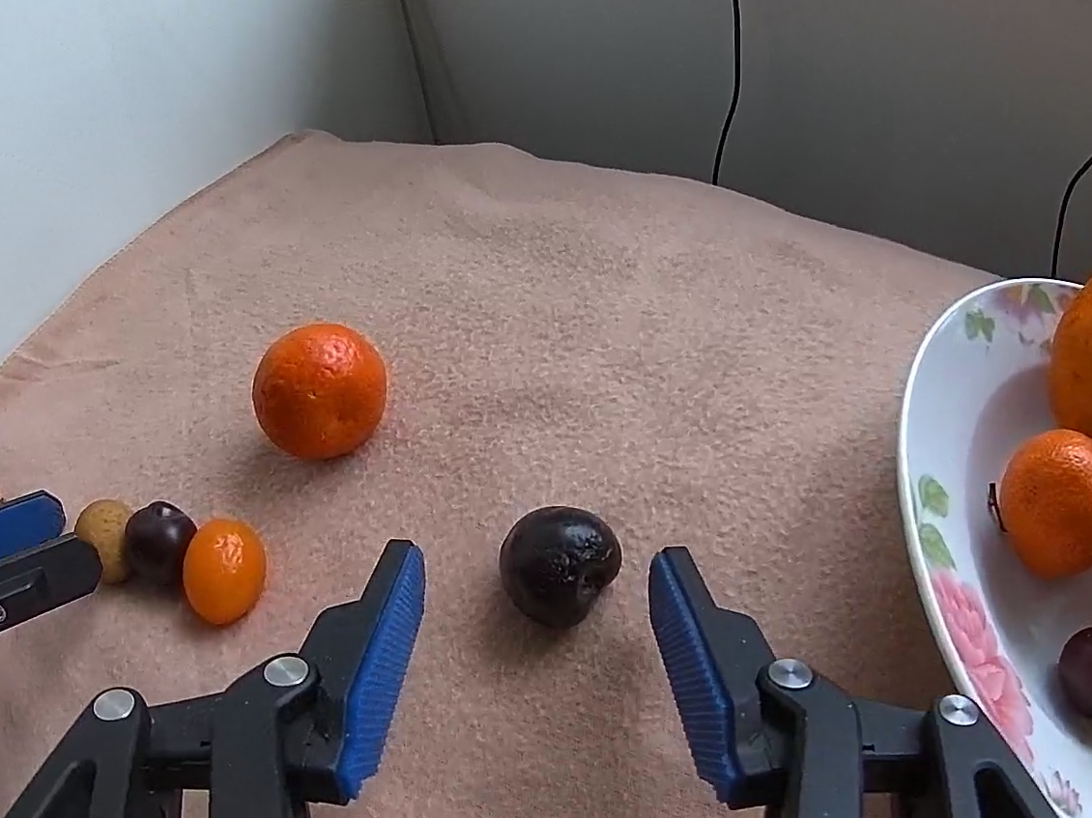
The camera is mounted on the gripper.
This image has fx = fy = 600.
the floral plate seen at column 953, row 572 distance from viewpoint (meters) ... 0.10
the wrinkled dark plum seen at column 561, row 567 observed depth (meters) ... 0.12
